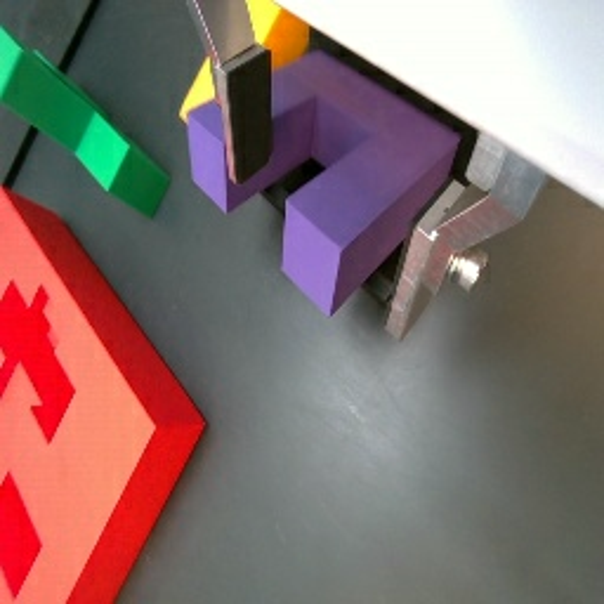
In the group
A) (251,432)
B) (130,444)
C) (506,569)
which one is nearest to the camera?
(506,569)

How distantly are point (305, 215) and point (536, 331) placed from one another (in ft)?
0.45

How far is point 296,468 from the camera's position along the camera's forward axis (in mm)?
231

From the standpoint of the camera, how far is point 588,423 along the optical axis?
179 millimetres

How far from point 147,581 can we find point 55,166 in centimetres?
30.7

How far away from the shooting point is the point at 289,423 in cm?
23.7

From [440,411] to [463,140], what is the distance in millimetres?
110

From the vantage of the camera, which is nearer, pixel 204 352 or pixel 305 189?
pixel 305 189

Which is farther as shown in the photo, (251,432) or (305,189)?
(251,432)

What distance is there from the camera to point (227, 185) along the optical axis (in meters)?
0.18

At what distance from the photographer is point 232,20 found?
144 millimetres

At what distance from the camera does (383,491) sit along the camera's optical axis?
210mm

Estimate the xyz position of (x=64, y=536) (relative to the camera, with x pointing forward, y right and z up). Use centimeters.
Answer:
(22.5, -14.2, -10.7)

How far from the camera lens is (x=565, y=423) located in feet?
0.60

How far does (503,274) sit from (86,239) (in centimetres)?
33.6

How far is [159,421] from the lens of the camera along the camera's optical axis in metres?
0.22

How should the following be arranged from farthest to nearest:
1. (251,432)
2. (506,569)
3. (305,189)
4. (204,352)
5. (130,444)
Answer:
(204,352), (251,432), (130,444), (506,569), (305,189)

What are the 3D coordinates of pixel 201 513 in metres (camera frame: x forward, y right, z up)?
(0.252, -0.064, -0.107)

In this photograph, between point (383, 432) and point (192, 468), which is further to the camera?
point (192, 468)

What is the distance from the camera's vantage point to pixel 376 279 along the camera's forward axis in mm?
180

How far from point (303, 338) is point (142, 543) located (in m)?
0.16

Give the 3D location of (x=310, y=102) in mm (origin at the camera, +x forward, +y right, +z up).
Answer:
(200, 8, 82)

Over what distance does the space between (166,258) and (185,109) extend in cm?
8.8
